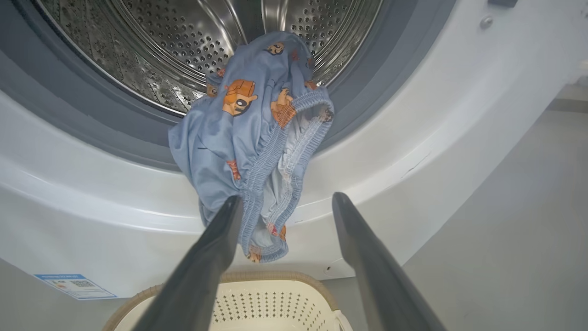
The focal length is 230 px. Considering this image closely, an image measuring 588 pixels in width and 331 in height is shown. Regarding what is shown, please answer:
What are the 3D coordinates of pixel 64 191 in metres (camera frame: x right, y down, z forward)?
(-0.211, 0.029, 0.199)

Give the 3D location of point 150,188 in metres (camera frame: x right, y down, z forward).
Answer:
(-0.139, 0.028, 0.220)

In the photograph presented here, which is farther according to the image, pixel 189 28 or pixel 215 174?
pixel 189 28

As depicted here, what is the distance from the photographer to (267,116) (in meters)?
0.192

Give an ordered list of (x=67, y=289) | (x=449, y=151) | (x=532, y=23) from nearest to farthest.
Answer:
(x=532, y=23) < (x=449, y=151) < (x=67, y=289)

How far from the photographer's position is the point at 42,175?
18.7cm

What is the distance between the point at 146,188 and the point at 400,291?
23.5 centimetres

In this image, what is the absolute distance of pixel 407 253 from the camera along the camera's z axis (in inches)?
14.59

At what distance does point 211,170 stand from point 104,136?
8.9 cm

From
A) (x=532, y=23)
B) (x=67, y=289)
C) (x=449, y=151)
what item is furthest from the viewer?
(x=67, y=289)

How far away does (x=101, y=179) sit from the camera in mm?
202

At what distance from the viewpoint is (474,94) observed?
7.10 inches

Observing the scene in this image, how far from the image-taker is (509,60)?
0.160 metres

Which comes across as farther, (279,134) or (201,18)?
(201,18)

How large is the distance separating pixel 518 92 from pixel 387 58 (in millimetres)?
116

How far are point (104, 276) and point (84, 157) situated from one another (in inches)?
8.27

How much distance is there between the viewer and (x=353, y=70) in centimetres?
19.9

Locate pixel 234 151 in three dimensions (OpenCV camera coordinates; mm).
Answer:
(-47, -8, 186)

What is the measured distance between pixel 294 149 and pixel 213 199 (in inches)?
3.18

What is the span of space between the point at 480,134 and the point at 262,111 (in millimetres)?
198

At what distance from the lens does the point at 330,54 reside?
47.0cm

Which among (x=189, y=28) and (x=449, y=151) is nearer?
(x=449, y=151)

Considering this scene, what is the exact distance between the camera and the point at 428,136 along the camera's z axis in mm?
207
